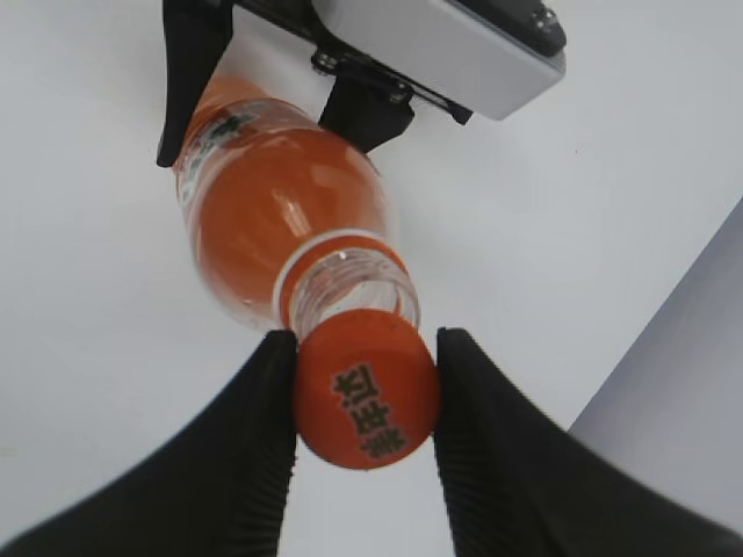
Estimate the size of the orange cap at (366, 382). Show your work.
Physical size: about 3.0 cm
Edge pixels: (366, 310), (366, 469)
Size in pixels = 469 - 310 = 159 px
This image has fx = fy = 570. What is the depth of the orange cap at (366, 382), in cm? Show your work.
Depth = focal length * physical size / size in pixels = 570 * 3.0 / 159 = 10.8 cm
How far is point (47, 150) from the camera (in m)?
0.295
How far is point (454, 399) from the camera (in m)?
0.099
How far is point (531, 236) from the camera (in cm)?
41.1
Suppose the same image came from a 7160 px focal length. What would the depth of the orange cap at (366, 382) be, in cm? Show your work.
Depth = focal length * physical size / size in pixels = 7160 * 3.0 / 159 = 135.1 cm
